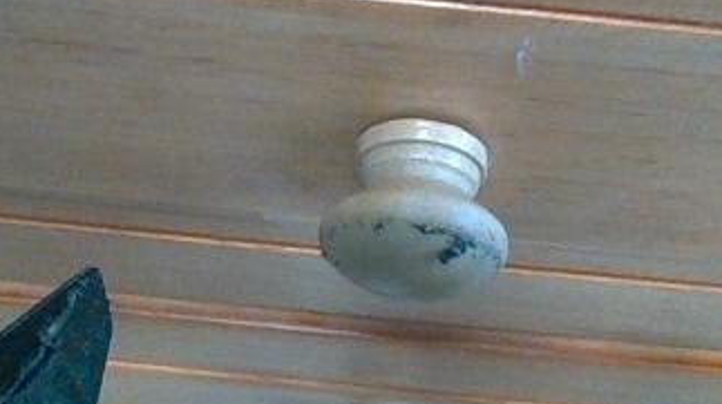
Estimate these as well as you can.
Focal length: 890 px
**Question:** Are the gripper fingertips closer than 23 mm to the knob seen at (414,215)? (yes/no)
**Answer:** Yes.

